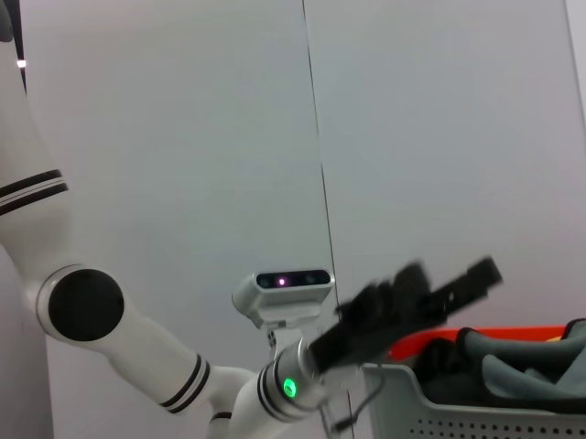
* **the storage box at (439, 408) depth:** 52.6 cm
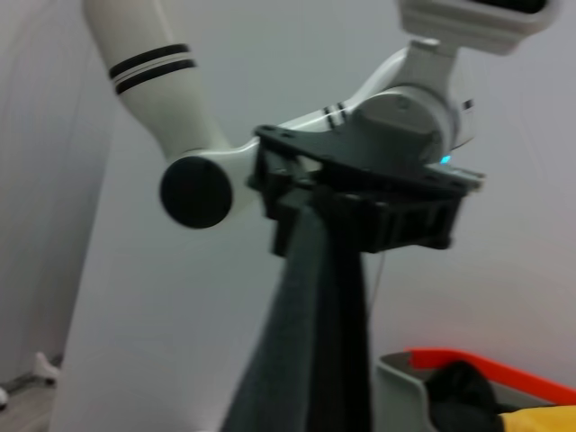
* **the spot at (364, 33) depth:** 75.6 cm
